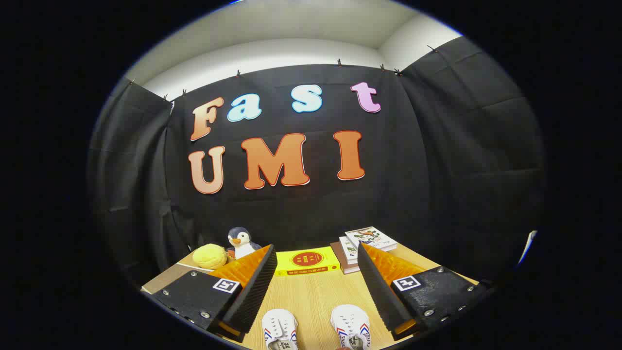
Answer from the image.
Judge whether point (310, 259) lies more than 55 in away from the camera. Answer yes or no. No
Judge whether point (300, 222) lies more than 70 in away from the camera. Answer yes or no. No
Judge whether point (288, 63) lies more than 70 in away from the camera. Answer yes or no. No
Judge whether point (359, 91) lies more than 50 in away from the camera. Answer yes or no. No
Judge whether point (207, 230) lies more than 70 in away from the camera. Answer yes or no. No
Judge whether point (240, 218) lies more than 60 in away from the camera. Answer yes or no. No
